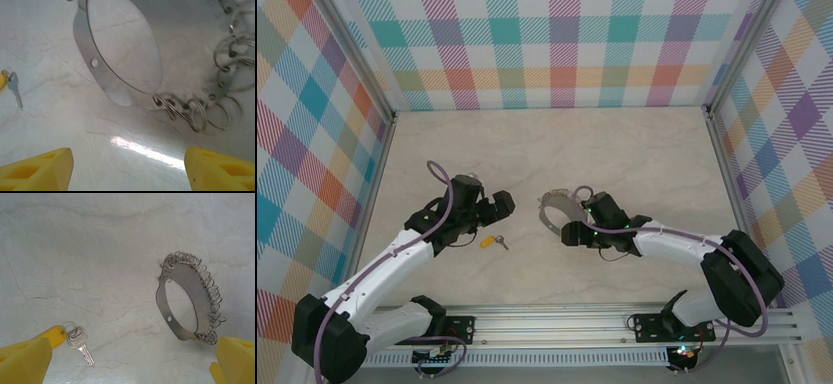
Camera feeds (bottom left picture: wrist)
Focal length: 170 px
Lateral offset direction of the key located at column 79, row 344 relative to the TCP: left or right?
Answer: left
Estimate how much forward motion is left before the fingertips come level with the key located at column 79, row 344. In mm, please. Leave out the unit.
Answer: 88
